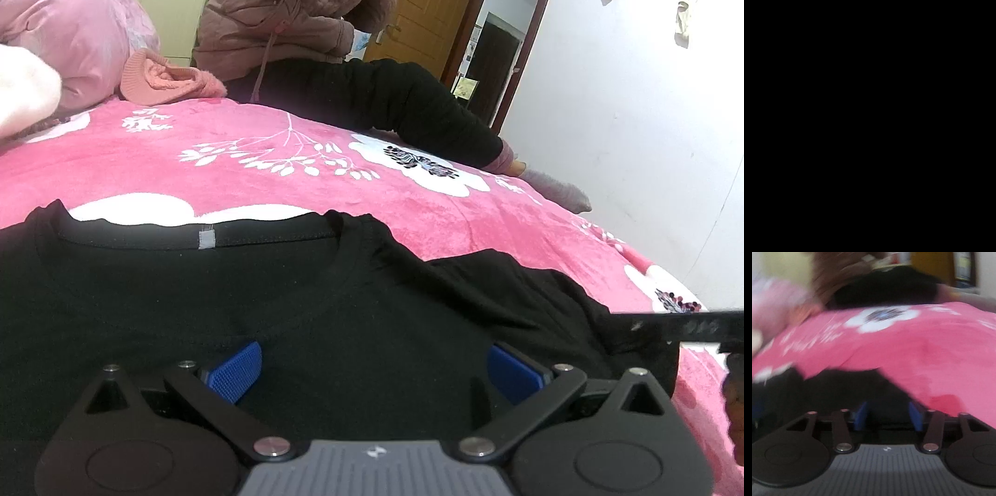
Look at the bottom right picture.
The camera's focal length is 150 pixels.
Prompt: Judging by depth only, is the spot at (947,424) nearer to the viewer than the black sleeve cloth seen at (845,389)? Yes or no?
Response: yes

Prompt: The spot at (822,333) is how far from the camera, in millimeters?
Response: That's 393 mm.

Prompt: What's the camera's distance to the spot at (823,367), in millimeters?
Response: 239 mm, roughly.

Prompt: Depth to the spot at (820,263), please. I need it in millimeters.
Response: About 501 mm.

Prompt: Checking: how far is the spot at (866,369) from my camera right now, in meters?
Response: I'd say 0.202 m.

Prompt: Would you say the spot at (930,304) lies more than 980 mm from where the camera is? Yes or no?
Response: no

